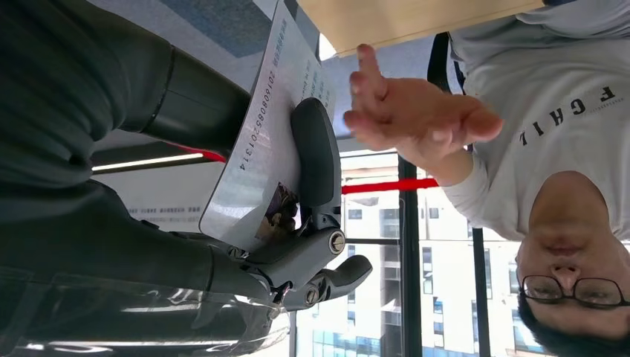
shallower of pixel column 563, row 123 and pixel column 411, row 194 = Pixel column 563, row 123
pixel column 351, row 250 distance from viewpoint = 153.9 inches
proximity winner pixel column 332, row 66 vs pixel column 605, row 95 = Pixel column 605, row 95
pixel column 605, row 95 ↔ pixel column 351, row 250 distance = 136.2 inches
